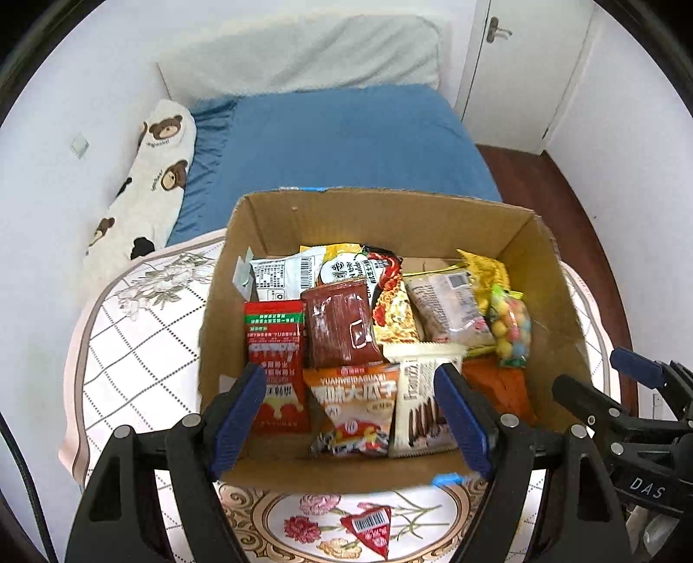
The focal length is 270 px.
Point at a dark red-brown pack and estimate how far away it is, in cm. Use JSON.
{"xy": [340, 323], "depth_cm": 24.3}
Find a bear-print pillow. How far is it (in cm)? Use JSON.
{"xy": [147, 195], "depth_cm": 76.4}
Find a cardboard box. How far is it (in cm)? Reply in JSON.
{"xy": [389, 211], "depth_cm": 26.8}
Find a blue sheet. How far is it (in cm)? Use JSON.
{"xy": [346, 137], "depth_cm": 91.5}
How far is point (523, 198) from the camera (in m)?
1.382
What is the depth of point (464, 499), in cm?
22.4
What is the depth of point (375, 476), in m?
0.173
